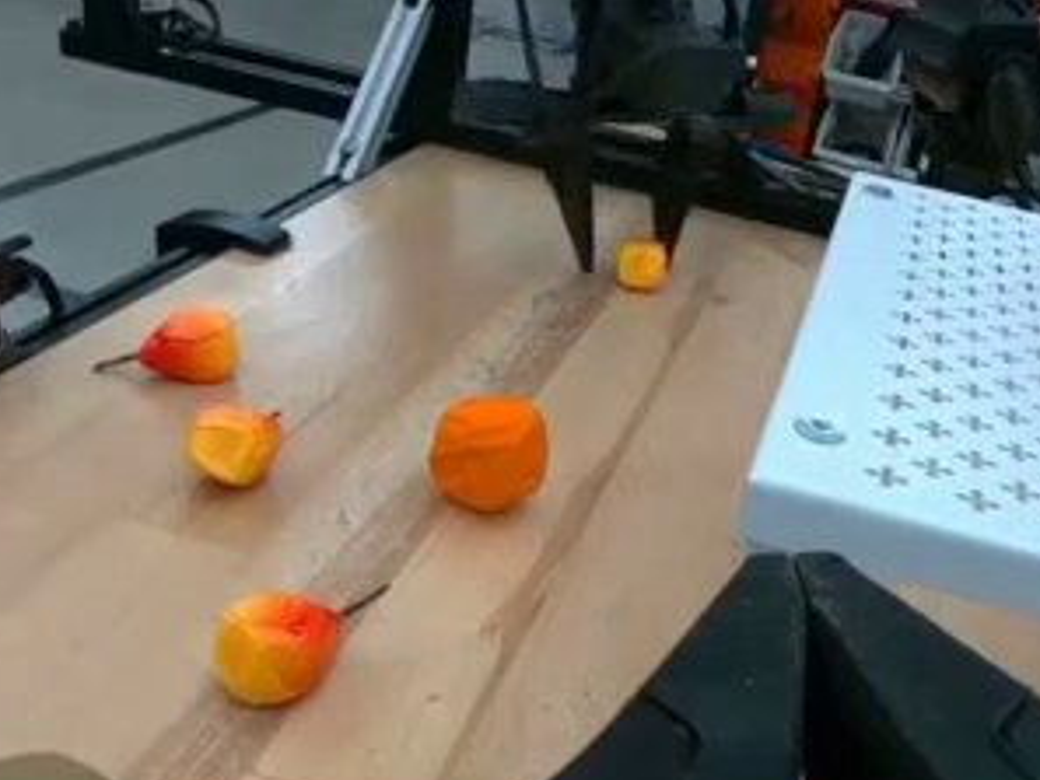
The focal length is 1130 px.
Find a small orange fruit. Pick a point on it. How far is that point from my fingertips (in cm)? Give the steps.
Where the fingertips would meet: pixel (787, 597), depth ≈ 10.9 cm
Small orange fruit: pixel (488, 445), depth ≈ 39.1 cm
Forward = object depth - fingertip depth = 39.1 - 10.9 = 28.2 cm
Right of the fingertips ≈ -7.6 cm
Down from the fingertips ≈ -0.4 cm
Total distance = √(forward² + right² + down²) = √(28.2² + (-7.6)² + (-0.4)²) = 29.2 cm
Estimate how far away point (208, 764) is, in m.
0.28
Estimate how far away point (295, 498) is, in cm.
39.3
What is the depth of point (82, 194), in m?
2.69
